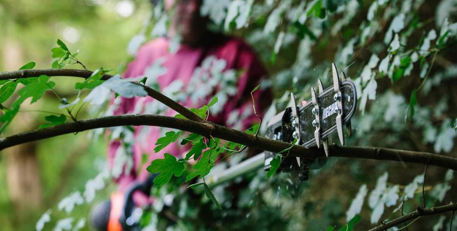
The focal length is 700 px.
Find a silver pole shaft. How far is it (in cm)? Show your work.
Position in the image: (236, 171)
Endpoints: (202, 181), (264, 157)
Size in the image = √((264 - 202)² + (181 - 157)²) = 66 px
Physical size ≈ 16.4 cm
Depth = focal length × physical size / size in the image = 700 × 16.4 / 66 = 173.9 cm
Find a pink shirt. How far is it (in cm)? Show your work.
Position in the image: (183, 74)
Endpoints: (108, 149), (255, 55)
Size in the image = √((255 - 108)² + (149 - 55)²) = 174 px
Physical size ≈ 62.6 cm
Depth = focal length × physical size / size in the image = 700 × 62.6 / 174 = 251.8 cm
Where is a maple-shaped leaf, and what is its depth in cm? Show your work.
Position in the image: (165, 169)
Endpoints: (150, 172), (183, 162)
Size in the image = √((183 - 150)² + (172 - 162)²) = 34 px
Physical size ≈ 5.8 cm
Depth = focal length × physical size / size in the image = 700 × 5.8 / 34 = 119.4 cm
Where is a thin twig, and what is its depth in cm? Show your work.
Position in the image: (256, 114)
Endpoints: (252, 91), (256, 137)
Size in the image = √((256 - 252)² + (137 - 91)²) = 46 px
Physical size ≈ 8.0 cm
Depth = focal length × physical size / size in the image = 700 × 8.0 / 46 = 121.7 cm
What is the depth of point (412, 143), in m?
2.930
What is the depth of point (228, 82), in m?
2.326
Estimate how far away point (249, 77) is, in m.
2.471
